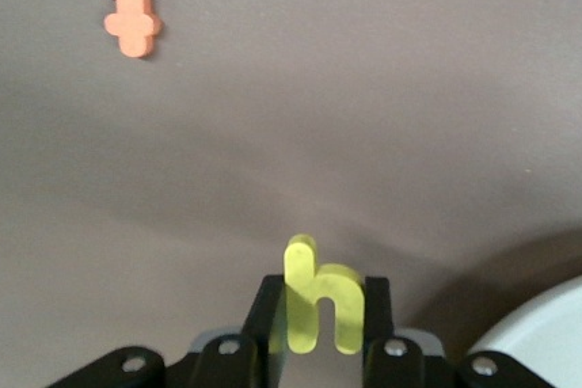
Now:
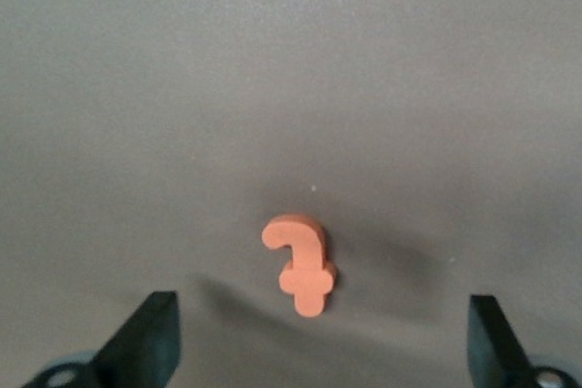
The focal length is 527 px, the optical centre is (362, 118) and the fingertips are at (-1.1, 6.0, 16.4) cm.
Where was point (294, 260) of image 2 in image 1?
[118, 4]
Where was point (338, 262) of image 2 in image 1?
[162, 15]
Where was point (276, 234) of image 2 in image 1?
out of view
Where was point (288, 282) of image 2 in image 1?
[112, 25]
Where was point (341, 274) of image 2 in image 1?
[165, 26]
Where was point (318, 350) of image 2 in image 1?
[139, 88]
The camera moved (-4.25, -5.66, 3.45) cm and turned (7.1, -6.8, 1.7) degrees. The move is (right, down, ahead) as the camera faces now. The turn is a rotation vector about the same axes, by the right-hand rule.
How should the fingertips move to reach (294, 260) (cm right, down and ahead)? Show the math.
In image 1: (118, 4)
Lens distortion: small
With the camera's turn undone = (118, 4) rotated by (-7.1, 6.8, -1.7) degrees = (192, 80)
Disparity in y = 80 − 260 = -180 px
Pixels from centre = 80 − 118 = -38 px
Depth = (focal length × move down − pixels from centre × move ahead) ÷ disparity = (527 × (-5.66) − (-38) × 3.45) ÷ (-180) = (-2982.82 − (-131.1)) ÷ (-180) = -2851.72 ÷ (-180) = 15.8 cm
Right of the camera = (x − centre x) × depth ÷ focal length = (294 − 362) × 15.8 ÷ 527 = -2.0 cm
Down from the camera = (y − centre y) × depth ÷ focal length = (260 − 118) × 15.8 ÷ 527 = 4.3 cm
Offset = (right, down, depth) − fingertips = (-2.0, 4.3, 15.8) − (-1.1, 6.0, 16.4) = (-0.9, -1.7, -0.6) cm
Is that point where the fingertips would close? maybe
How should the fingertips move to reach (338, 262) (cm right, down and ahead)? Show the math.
In image 1: (162, 15)
Lens distortion: small
With the camera's turn undone = (162, 15) rotated by (-7.1, 6.8, -1.7) degrees = (231, 89)
Disparity in y = 89 − 262 = -173 px
Pixels from centre = 89 − 118 = -29 px
Depth = (focal length × move down − pixels from centre × move ahead) ÷ disparity = (527 × (-5.66) − (-29) × 3.45) ÷ (-173) = (-2982.82 − (-100.05)) ÷ (-173) = -2882.77 ÷ (-173) = 16.7 cm
Right of the camera = (x − centre x) × depth ÷ focal length = (338 − 362) × 16.7 ÷ 527 = -0.8 cm
Down from the camera = (y − centre y) × depth ÷ focal length = (262 − 118) × 16.7 ÷ 527 = 4.6 cm
Offset = (right, down, depth) − fingertips = (-0.8, 4.6, 16.7) − (-1.1, 6.0, 16.4) = (0.3, -1.4, 0.3) cm
Is that point where the fingertips would close? maybe
